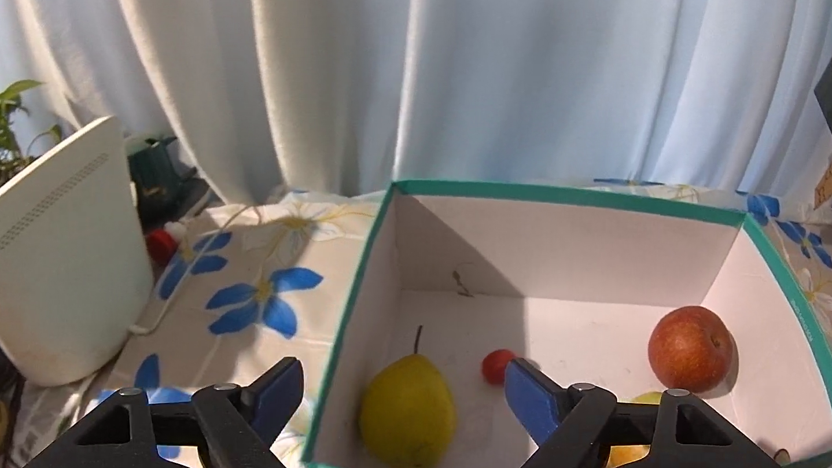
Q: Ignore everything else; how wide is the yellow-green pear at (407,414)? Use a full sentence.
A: For the yellow-green pear at (407,414), the width is 57 millimetres.
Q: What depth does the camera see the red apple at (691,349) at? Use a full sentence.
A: From where the picture was taken, the red apple at (691,349) is about 240 millimetres away.
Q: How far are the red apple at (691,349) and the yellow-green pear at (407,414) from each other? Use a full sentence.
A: The distance from the red apple at (691,349) to the yellow-green pear at (407,414) is 193 millimetres.
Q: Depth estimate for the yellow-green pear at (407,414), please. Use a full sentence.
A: Looking through the camera, the yellow-green pear at (407,414) is about 224 millimetres away.
